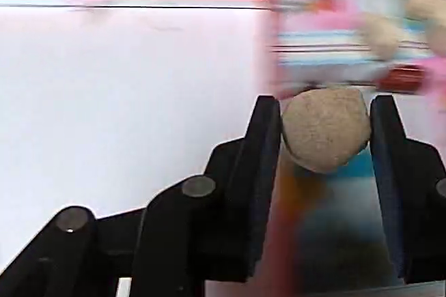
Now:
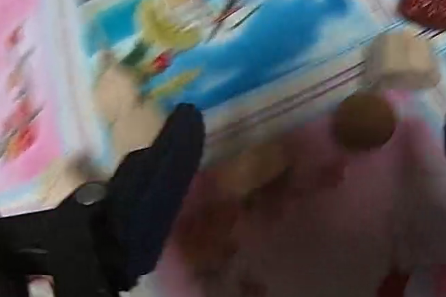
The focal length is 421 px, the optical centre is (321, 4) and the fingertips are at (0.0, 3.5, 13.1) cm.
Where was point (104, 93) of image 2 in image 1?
[411, 0]
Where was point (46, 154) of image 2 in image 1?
[357, 20]
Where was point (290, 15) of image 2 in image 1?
out of view
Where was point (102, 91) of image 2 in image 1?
out of view
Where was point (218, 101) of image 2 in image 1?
out of view
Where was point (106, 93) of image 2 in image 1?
[415, 0]
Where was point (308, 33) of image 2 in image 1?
out of view
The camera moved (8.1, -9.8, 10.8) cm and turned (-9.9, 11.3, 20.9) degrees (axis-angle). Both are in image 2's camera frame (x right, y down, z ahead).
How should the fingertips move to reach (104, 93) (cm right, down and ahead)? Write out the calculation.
In image 1: (411, 0)
Lens distortion: too large to triangulate
Depth by eye ≈ 15.1 cm
Right of the camera ≈ -8.8 cm
Down from the camera ≈ 3.6 cm
From the fingertips = (right, down, depth) - fingertips = (-8.8, 3.6, 15.1) - (0.0, 3.5, 13.1) = (-8.8, 0.1, 2.0) cm
If I closed now, would that point be between the fingertips? no
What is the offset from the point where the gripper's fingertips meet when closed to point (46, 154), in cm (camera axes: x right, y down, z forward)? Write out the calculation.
In image 1: (357, 20)
Lens distortion: too large to triangulate
Depth by eye ≈ 14.8 cm
Right of the camera ≈ -12.2 cm
Down from the camera ≈ 6.6 cm
From the fingertips = (right, down, depth) - fingertips = (-12.2, 6.6, 14.8) - (0.0, 3.5, 13.1) = (-12.2, 3.1, 1.7) cm
If I closed now, would that point be between the fingertips? no
